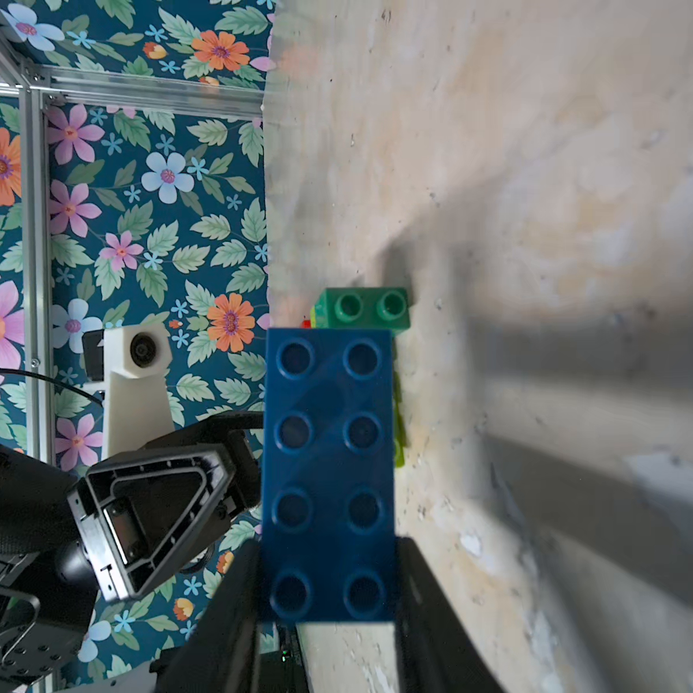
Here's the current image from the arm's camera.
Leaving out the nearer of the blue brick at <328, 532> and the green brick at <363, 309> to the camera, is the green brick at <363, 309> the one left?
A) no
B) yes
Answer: B
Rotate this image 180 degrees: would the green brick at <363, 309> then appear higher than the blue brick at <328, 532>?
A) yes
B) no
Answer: B
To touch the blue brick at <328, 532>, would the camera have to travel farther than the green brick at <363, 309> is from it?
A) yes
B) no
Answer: B
